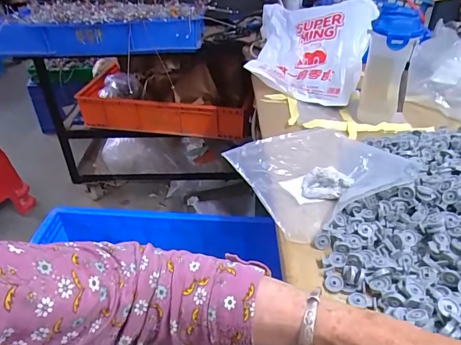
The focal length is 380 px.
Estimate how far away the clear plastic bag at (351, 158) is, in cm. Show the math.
Edges: (285, 236), (412, 161)
Physical span ~ 21.8 cm
Apparent span = sqrt((412 - 285)**2 + (236 - 161)**2) = 147 px
Distance = focal length * physical span / apparent span = 380 * 21.8 / 147 = 56.4 cm
